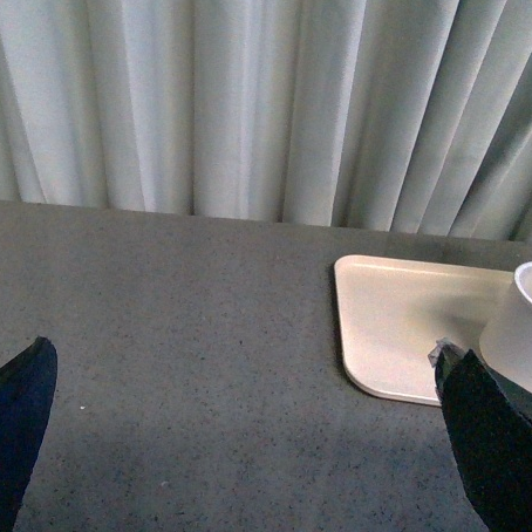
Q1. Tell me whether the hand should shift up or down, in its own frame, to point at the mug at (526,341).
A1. down

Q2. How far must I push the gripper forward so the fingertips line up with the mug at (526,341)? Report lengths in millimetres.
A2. 209 mm

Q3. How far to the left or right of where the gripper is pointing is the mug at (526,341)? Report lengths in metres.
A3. 0.252 m to the right

